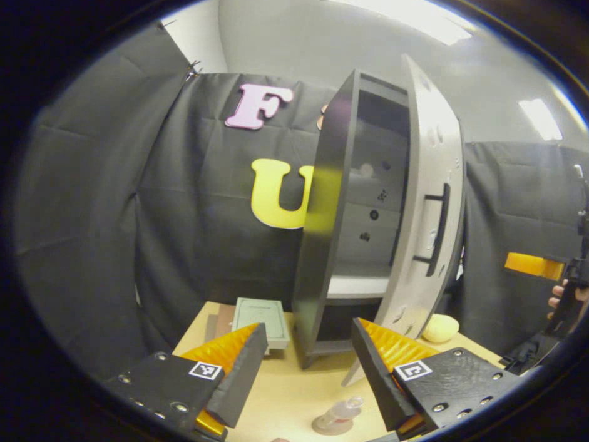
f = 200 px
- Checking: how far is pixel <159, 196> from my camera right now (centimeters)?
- 83.7 centimeters
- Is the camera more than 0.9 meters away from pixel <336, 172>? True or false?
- false
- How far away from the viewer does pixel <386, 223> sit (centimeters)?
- 79.6 centimeters
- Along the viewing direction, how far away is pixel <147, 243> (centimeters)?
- 83.4 centimeters
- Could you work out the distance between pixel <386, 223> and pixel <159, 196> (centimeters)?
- 109.1 centimeters
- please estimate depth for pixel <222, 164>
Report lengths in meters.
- 0.898 meters
